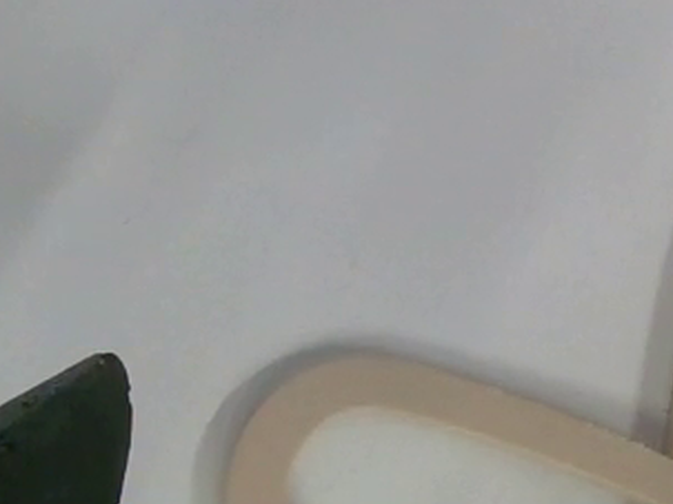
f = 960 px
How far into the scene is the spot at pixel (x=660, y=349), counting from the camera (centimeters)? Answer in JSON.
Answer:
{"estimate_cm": 29.7}
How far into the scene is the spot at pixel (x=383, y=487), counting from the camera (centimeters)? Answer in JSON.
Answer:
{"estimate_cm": 26.2}
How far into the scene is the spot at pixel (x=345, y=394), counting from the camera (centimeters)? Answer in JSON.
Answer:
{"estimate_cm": 26.6}
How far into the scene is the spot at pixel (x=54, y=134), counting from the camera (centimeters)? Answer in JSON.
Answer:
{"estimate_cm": 26.7}
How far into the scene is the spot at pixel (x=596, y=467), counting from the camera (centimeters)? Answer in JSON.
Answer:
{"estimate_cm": 27.6}
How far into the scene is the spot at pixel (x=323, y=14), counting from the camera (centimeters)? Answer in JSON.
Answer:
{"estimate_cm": 29.9}
